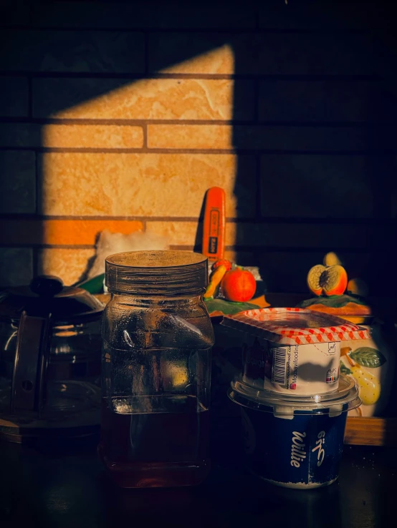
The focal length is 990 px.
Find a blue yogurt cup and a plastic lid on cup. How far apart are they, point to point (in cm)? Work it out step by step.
Blue yogurt cup: at (294, 433), depth ≈ 71.0 cm
Plastic lid on cup: at (294, 326), depth ≈ 73.3 cm
Gap across the image ≈ 7.5 cm
Depth gap = 73.3 - 71.0 = 2.3 cm
Distance = √(gap across the image² + depth gap²) = √(7.5² + 2.3²) = 7.8 cm
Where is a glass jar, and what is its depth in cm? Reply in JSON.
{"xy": [156, 369], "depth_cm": 73.4}
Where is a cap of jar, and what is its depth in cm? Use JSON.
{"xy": [157, 272], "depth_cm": 72.0}
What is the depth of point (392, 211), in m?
1.011
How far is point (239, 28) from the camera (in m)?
0.998
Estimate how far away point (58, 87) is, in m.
1.007
